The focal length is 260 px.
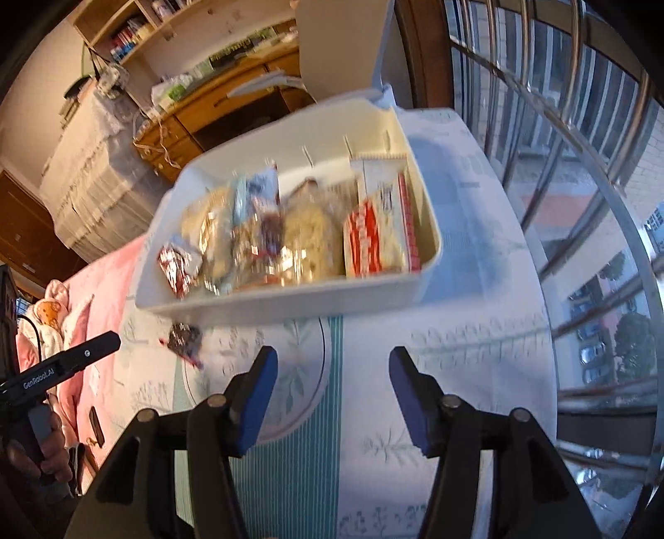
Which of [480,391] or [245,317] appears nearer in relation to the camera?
[480,391]

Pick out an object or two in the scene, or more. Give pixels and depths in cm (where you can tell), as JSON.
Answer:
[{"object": "barred window", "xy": [581, 166]}, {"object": "red-and-white pack", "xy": [376, 236], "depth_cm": 16.5}, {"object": "white bin", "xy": [266, 307], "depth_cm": 20.8}]

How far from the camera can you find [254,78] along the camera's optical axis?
720mm

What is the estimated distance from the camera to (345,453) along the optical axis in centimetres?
19.2

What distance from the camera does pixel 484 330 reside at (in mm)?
198

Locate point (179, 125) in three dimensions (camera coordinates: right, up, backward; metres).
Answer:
(-0.720, 0.754, -0.858)

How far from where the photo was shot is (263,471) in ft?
0.665

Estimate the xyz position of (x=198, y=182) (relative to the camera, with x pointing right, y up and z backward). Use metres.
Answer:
(-0.214, 0.166, -0.342)

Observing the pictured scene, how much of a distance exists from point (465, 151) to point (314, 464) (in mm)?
417

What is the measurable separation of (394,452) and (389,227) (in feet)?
0.604

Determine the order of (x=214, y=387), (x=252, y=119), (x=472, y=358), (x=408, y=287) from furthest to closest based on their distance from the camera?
(x=252, y=119) → (x=214, y=387) → (x=472, y=358) → (x=408, y=287)

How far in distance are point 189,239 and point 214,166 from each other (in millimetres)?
151

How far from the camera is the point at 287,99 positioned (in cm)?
83.6

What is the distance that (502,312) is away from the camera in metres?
0.197

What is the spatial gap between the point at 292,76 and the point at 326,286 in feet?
3.198

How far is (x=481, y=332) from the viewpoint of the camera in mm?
198

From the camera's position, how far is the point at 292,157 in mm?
331

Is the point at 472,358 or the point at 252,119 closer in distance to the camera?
the point at 472,358
